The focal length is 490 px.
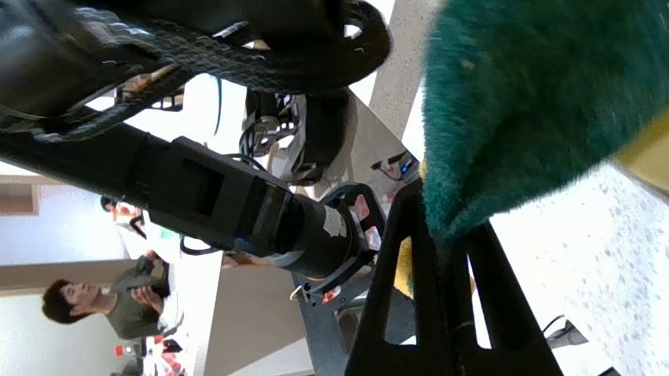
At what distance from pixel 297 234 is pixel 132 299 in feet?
7.650

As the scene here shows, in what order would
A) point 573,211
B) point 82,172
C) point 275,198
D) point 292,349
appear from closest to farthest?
point 573,211
point 82,172
point 275,198
point 292,349

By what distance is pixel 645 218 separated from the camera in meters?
0.247

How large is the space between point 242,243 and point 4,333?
3.607 metres

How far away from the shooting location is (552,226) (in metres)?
0.308

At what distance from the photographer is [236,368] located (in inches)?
65.29

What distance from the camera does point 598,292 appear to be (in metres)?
0.274

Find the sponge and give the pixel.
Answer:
(553, 74)

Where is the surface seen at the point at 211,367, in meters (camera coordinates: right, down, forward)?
(-0.399, 0.588, 1.603)

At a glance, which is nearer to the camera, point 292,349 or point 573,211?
point 573,211

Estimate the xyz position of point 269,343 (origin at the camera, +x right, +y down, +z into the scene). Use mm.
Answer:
(-233, 568, 1777)

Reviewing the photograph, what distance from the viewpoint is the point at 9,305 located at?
3310mm

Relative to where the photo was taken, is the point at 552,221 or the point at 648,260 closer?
the point at 648,260

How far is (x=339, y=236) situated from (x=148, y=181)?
0.208 metres

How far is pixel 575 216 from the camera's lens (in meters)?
0.292

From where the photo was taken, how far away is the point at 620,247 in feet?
0.855

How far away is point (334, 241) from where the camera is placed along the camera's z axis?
21.01 inches

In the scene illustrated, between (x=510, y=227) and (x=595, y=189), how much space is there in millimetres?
74
